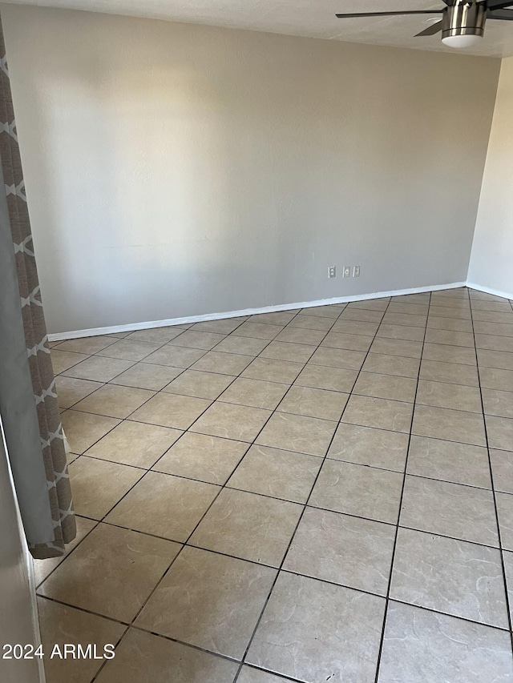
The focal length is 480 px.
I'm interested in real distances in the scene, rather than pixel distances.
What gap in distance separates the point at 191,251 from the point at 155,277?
37cm

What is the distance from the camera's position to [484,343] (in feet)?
12.4

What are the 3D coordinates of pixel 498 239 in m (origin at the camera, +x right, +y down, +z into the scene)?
(2.53, -1.06, 5.00)

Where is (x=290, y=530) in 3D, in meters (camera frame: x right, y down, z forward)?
(0.13, 0.72, 1.83)

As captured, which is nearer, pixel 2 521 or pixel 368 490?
pixel 2 521

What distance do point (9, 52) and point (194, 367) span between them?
2403 mm

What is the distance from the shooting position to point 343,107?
4230 millimetres

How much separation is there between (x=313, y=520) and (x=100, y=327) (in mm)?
2712

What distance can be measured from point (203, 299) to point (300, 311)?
37.3 inches

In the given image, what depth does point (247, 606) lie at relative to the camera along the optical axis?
4.99 feet

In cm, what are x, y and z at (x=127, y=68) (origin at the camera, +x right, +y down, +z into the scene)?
(-93, -197, 346)

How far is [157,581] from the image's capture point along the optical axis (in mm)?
1609

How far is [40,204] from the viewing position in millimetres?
3484

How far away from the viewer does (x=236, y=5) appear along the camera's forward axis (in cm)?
313

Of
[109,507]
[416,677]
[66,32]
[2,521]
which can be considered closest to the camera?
[2,521]

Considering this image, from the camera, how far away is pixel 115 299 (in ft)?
13.0

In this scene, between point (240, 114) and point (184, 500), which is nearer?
point (184, 500)

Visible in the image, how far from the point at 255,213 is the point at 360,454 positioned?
8.38 ft

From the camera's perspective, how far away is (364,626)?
4.74 ft

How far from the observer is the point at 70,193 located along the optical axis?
3.55 metres

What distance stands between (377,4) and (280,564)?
3.34 metres

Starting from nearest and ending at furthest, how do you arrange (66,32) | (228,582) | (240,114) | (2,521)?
1. (2,521)
2. (228,582)
3. (66,32)
4. (240,114)

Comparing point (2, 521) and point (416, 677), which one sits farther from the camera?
point (416, 677)
